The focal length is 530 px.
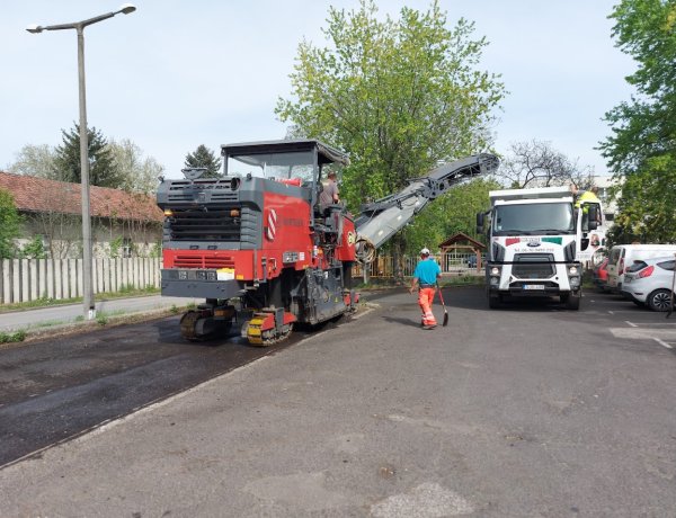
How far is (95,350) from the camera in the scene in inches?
347

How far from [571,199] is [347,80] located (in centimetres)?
1135

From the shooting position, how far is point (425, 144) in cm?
2225

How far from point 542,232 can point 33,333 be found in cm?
1160

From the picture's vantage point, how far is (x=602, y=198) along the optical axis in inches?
1128

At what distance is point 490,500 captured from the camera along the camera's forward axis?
3.42 meters

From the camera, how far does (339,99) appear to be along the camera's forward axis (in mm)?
22000

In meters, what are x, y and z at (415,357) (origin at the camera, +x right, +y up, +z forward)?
(1.14, -1.46, 7.84)

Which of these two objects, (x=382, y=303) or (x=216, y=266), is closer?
(x=216, y=266)

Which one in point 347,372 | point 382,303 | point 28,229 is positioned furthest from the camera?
point 28,229

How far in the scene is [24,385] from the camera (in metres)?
6.57

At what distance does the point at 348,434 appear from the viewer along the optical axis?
464 centimetres

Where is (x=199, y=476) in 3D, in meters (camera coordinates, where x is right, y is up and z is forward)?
(-0.99, -1.57, 3.80)

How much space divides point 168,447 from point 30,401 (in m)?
2.53

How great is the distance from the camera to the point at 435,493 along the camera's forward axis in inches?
138

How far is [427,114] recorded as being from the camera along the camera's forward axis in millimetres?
21906

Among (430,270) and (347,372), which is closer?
(347,372)

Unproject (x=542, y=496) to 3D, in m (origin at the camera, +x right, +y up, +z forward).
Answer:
(1.35, -1.56, 3.48)

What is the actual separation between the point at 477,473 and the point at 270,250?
532 centimetres

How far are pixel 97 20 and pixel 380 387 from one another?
10.3 m

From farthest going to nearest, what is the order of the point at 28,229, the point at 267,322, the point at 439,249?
the point at 439,249 → the point at 28,229 → the point at 267,322

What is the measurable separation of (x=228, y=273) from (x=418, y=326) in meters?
4.80

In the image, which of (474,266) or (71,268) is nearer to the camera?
(71,268)
